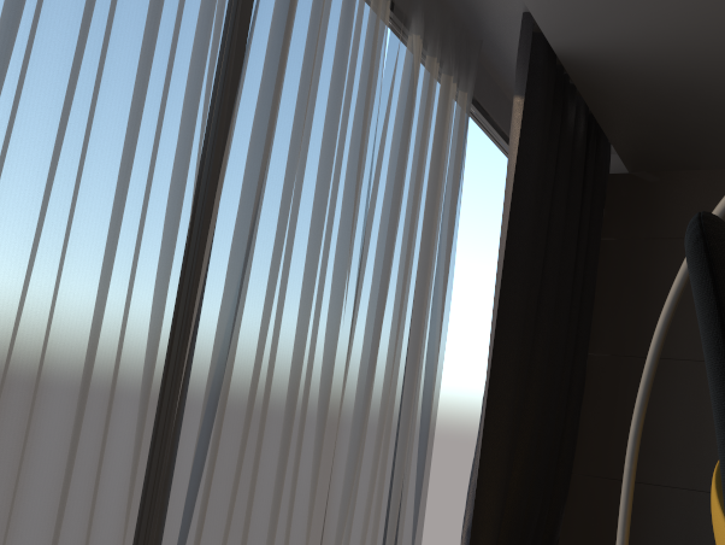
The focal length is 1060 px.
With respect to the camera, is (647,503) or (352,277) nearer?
(352,277)

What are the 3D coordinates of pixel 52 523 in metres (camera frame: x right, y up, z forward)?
(-0.70, -0.56, 2.48)

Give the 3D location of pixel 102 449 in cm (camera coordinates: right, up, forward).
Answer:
(-63, -42, 265)

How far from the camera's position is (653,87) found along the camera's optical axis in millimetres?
4818

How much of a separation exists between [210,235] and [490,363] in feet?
5.52

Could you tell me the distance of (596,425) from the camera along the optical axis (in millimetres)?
6131

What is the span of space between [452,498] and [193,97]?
3.22 m

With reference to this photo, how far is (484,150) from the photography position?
5.63 metres

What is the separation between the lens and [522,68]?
4580 mm

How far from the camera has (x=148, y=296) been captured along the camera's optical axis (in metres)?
2.78

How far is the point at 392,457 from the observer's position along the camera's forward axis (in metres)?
4.48

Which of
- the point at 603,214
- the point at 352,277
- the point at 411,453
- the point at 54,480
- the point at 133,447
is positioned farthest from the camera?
the point at 603,214

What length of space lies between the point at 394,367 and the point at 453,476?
1.28 m

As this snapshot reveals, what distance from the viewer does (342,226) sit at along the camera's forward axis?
3.82 m

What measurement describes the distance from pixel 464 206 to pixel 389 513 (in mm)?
1659

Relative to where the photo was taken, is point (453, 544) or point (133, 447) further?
point (453, 544)

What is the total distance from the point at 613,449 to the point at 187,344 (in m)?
3.71

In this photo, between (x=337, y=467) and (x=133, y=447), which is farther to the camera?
(x=337, y=467)

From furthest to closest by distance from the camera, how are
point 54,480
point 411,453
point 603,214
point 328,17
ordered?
point 603,214 → point 411,453 → point 328,17 → point 54,480

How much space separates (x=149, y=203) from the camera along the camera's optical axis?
2805mm

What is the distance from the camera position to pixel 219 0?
117 inches

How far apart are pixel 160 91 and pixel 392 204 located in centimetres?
158

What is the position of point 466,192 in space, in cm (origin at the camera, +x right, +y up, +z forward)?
(53, 41, 539)
